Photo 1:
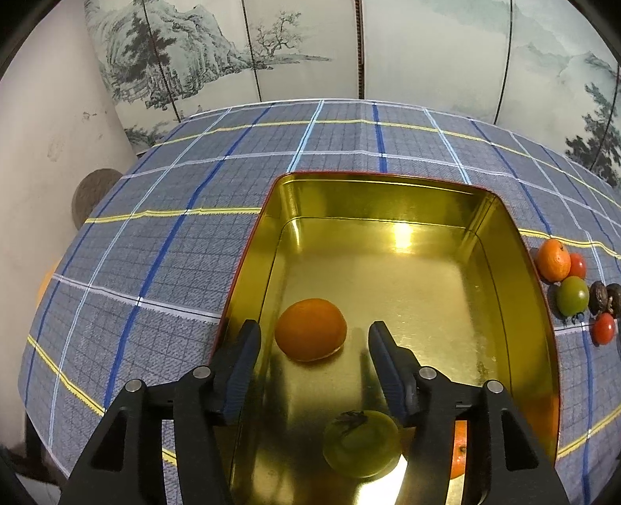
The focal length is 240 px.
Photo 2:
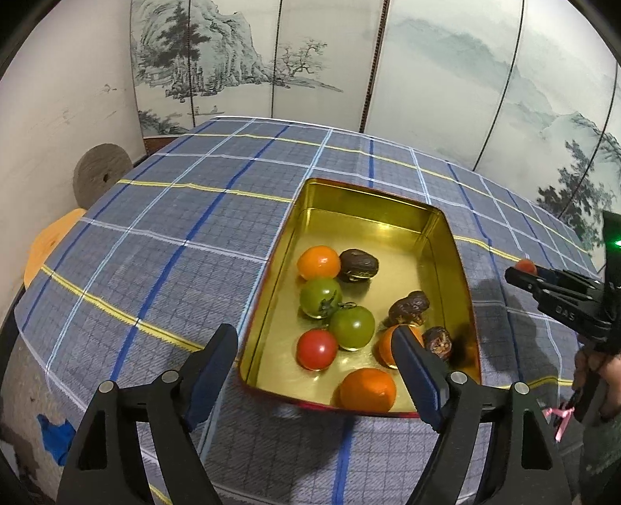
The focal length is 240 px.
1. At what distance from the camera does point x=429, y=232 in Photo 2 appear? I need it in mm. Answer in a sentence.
It's 291 millimetres away.
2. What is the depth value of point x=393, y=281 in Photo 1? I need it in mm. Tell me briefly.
162 millimetres or so.
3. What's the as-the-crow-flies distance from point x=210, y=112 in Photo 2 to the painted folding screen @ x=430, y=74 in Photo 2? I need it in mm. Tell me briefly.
1095 millimetres
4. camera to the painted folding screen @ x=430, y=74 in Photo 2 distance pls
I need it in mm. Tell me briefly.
Maybe 601 millimetres.
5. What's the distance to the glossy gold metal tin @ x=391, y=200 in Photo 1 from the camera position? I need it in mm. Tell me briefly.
Around 178 millimetres.
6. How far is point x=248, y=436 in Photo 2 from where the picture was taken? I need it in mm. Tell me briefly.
136 millimetres or so.
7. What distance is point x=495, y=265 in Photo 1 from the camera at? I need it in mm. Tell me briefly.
Depth: 148 millimetres.
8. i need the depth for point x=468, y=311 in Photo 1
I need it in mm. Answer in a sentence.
It's roughly 141 millimetres from the lens.
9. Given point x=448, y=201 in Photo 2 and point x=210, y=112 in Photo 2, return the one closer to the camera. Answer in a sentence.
I'd say point x=448, y=201 in Photo 2.
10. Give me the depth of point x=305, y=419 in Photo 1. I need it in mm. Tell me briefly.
About 113 millimetres from the camera.
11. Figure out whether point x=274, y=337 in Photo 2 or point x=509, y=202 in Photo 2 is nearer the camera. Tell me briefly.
Should be point x=274, y=337 in Photo 2.
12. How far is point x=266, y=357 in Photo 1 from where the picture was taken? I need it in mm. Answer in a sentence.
That's 137 millimetres.
